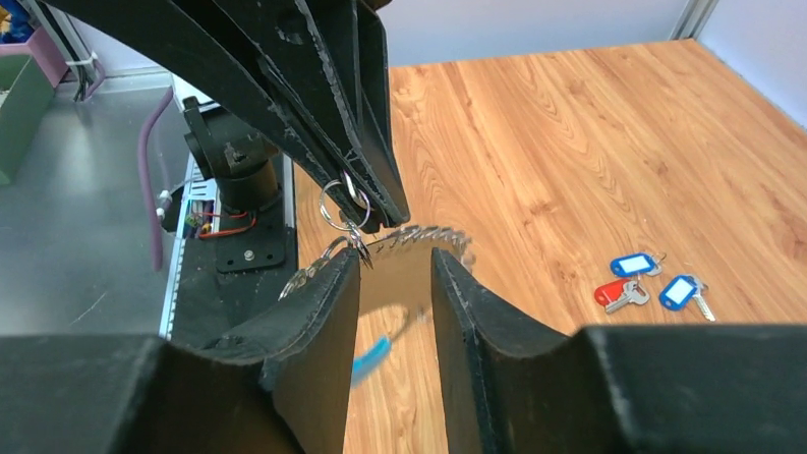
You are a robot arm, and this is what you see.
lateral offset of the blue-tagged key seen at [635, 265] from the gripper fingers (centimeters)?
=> Something like 25 centimeters right.
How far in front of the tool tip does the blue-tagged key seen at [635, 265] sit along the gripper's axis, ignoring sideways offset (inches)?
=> 7 inches.
